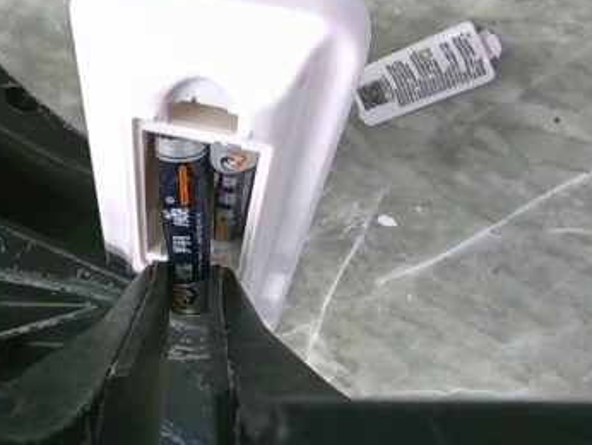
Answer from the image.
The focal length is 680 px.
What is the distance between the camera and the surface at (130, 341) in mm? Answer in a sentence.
From where the picture was taken, the surface at (130, 341) is about 96 millimeters away.
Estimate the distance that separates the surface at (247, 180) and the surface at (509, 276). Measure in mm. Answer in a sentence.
The distance from the surface at (247, 180) to the surface at (509, 276) is 192 millimeters.
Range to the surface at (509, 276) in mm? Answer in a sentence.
The estimated depth of the surface at (509, 276) from the camera is 296 millimeters.
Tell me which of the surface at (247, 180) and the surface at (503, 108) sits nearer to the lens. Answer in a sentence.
Measured from the camera, the closer of the surface at (247, 180) and the surface at (503, 108) is the surface at (247, 180).
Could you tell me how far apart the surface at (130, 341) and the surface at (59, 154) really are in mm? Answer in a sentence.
As the crow flies, the surface at (130, 341) to the surface at (59, 154) is 92 millimeters.
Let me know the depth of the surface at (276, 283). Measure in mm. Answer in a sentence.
Along the camera's viewing axis, the surface at (276, 283) is 163 millimeters out.
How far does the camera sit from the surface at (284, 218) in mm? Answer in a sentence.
The surface at (284, 218) appears at a camera distance of 139 millimeters.
